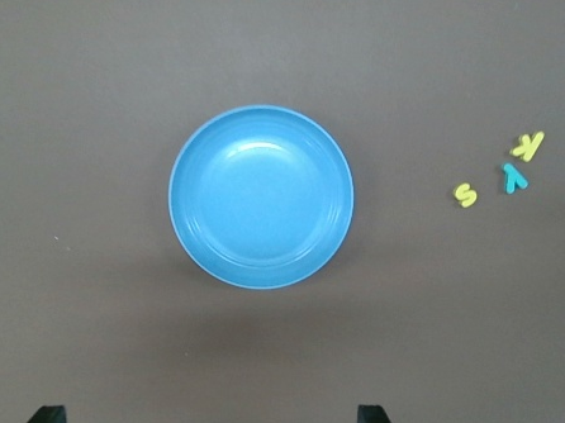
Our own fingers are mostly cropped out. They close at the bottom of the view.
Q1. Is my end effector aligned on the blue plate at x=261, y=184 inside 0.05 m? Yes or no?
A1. No

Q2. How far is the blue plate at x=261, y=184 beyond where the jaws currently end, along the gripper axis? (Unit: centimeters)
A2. 37.9

